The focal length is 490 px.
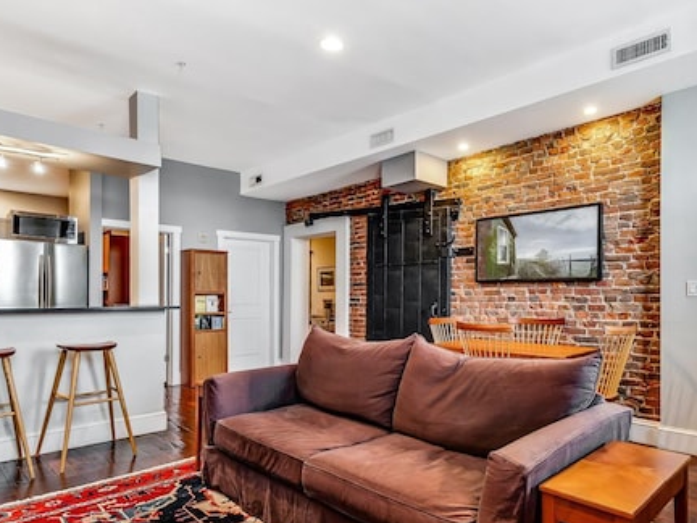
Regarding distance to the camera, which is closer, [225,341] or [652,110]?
[652,110]

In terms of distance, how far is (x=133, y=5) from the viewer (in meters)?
3.08

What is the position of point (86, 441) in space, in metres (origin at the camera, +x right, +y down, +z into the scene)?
(-1.95, 1.35, 3.65)

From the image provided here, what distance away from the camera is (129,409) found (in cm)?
392

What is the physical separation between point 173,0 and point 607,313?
3868 mm

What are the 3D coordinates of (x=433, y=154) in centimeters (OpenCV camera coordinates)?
(87, -108, 505)

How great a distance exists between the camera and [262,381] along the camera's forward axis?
2.90 m

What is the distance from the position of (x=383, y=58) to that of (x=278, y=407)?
2599mm

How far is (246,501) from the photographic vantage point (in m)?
2.43

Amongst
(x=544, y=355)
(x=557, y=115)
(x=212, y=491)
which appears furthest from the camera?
(x=557, y=115)

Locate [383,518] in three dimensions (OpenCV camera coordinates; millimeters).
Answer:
(122, 897, 1655)

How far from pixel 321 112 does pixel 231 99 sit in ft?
2.74

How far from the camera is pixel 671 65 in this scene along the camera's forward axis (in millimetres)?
3188

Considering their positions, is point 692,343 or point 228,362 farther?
point 228,362

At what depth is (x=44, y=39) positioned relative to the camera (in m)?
3.48

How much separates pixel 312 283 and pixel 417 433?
19.9ft

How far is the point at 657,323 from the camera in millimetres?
3689

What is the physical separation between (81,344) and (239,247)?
11.5 feet

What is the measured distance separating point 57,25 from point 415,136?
9.34 feet

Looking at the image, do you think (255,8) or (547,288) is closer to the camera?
(255,8)

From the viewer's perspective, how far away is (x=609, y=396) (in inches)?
132

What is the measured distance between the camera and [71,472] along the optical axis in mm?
3075

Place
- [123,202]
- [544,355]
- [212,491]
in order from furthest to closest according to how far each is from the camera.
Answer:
[123,202], [544,355], [212,491]
